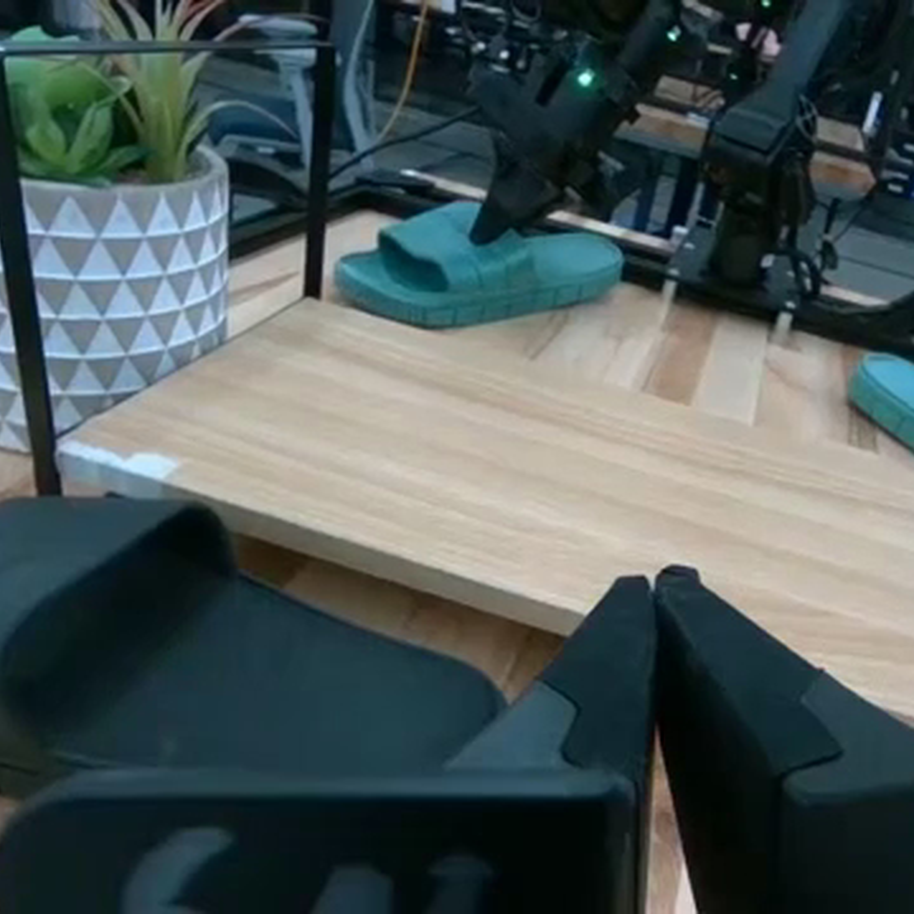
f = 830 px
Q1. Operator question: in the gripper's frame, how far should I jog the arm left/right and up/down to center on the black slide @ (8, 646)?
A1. left by 0.16 m and down by 0.06 m

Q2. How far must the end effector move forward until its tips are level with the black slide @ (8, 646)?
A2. 0.08 m

